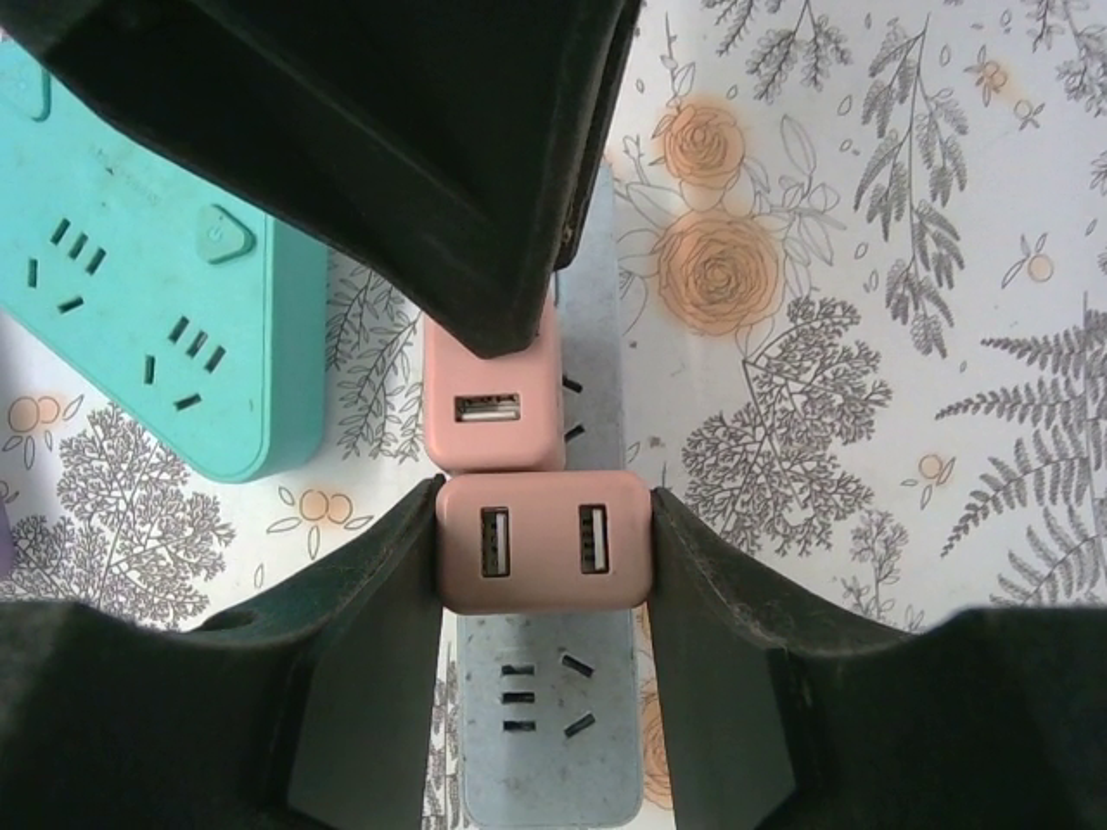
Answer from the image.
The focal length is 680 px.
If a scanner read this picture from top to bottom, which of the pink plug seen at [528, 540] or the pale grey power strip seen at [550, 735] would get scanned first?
the pink plug
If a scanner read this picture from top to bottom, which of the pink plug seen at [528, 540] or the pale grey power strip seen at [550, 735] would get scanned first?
the pink plug
